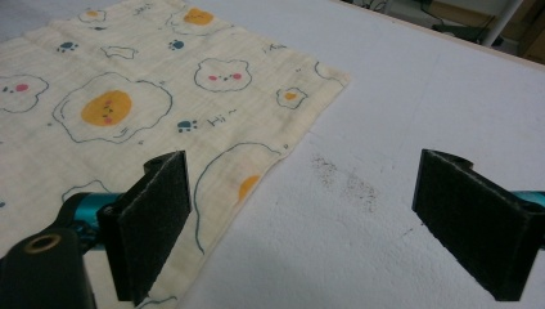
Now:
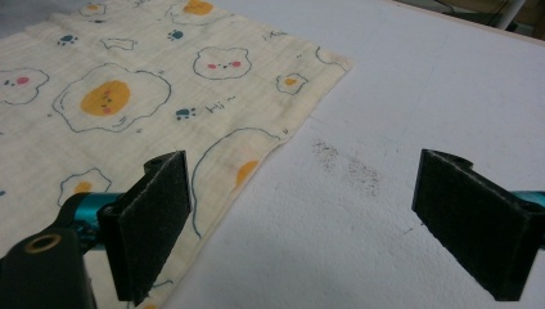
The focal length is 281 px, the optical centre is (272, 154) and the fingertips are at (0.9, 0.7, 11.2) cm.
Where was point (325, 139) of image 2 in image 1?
[324, 155]
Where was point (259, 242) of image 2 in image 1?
[260, 257]
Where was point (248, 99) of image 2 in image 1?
[249, 113]
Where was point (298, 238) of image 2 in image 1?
[299, 254]
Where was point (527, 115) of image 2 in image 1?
[515, 134]
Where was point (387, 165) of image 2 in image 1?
[384, 181]
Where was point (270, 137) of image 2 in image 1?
[271, 151]
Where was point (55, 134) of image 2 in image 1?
[56, 144]
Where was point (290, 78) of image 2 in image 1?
[290, 92]
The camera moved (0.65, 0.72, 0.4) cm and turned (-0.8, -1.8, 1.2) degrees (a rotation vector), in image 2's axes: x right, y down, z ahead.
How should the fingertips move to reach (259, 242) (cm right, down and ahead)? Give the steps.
Same point in image 1: (260, 257)
Lens distortion: small
With the camera's turn undone = (260, 257) rotated by (0.8, 1.8, -1.2) degrees = (271, 253)
Shift in x = 271 - 259 = 12 px
Pixels from centre = 271 - 272 = -1 px
Depth = (focal length · move right - pixels from centre · move ahead) / shift = (281 · 0.65 - (-1) · 0.4) / 12 = (182.65 - (-0.4)) / 12 = 183.05 / 12 = 15.3 cm
Right of the camera = (x - centre x) · depth / focal length = (259 - 272) · 15.3 / 281 = -0.7 cm
Down from the camera = (y - centre y) · depth / focal length = (242 - 154) · 15.3 / 281 = 4.8 cm
Offset = (right, down, depth) - fingertips = (-0.7, 4.8, 15.3) - (0.9, 0.7, 11.2) = (-1.6, 4.1, 4.1) cm
Would closing now pinch that exact spot? no
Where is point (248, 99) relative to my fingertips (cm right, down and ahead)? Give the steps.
Same point in image 1: (249, 113)
Lens distortion: small
With the camera's turn undone = (249, 113) rotated by (0.8, 1.8, -1.2) degrees = (257, 109)
Shift in y = 109 - 99 = 10 px
Pixels from centre = 109 - 154 = -45 px
Depth = (focal length · move down - pixels from centre · move ahead) / shift = (281 · 0.72 - (-45) · 0.4) / 10 = (202.32 - (-18)) / 10 = 220.32 / 10 = 22.0 cm
Right of the camera = (x - centre x) · depth / focal length = (248 - 272) · 22.0 / 281 = -1.9 cm
Down from the camera = (y - centre y) · depth / focal length = (99 - 154) · 22.0 / 281 = -4.3 cm
Offset = (right, down, depth) - fingertips = (-1.9, -4.3, 22.0) - (0.9, 0.7, 11.2) = (-2.8, -5.0, 10.8) cm
Would closing now pinch that exact spot? no
